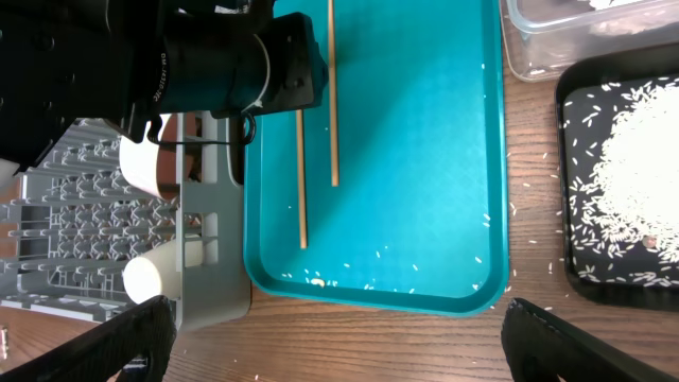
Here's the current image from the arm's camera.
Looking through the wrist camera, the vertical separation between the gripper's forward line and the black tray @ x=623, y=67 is 4.7cm up.
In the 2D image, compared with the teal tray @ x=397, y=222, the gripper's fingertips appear lower.
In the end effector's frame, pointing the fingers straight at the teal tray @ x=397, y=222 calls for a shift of 6.2cm right and 11.1cm down.
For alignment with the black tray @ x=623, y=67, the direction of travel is right.
